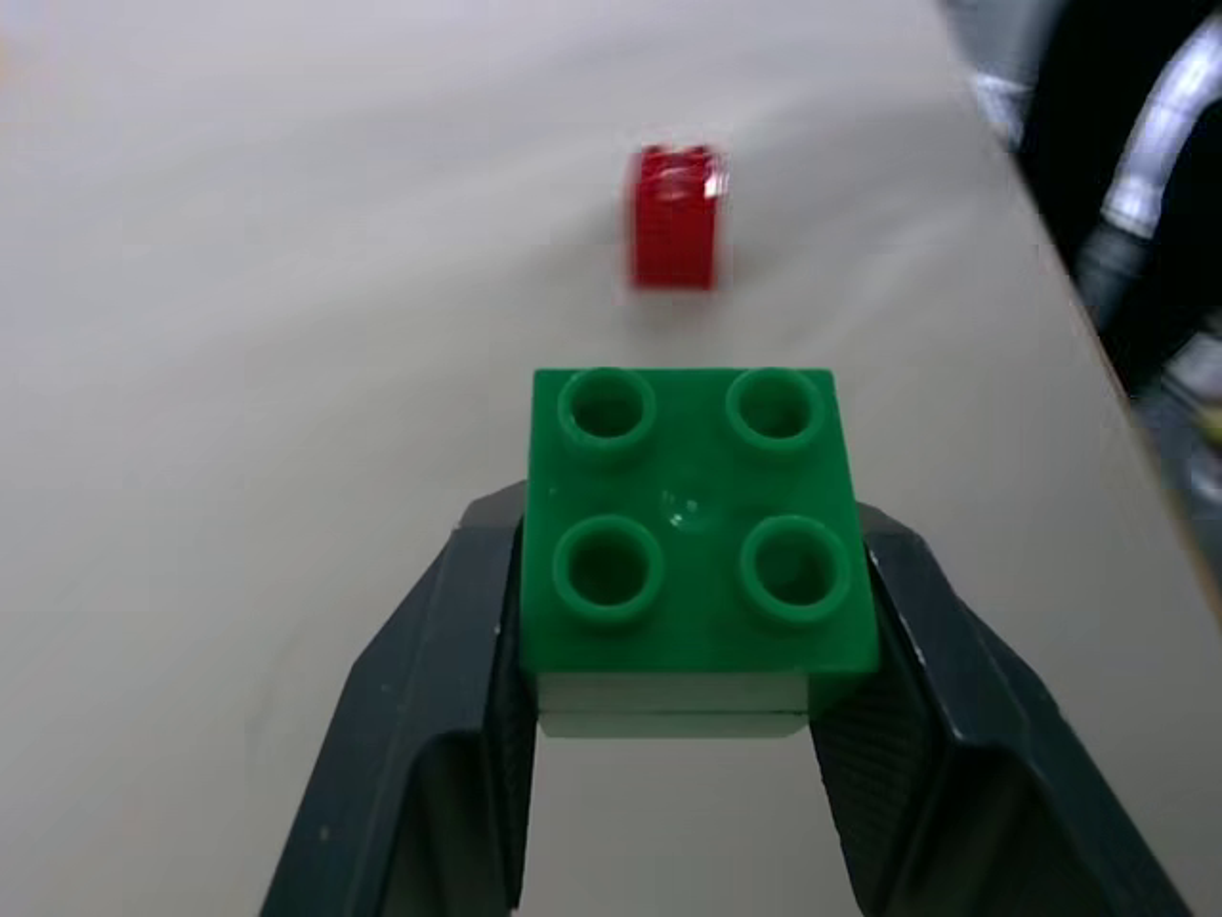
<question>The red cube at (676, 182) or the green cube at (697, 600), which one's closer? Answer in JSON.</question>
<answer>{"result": "green cube"}</answer>
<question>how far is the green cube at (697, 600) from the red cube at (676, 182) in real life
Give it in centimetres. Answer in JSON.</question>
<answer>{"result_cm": 21.4}</answer>
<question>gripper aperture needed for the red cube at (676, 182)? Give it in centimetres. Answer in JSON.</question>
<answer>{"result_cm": 2.9}</answer>
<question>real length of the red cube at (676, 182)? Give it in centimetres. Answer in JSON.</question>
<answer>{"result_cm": 4.8}</answer>
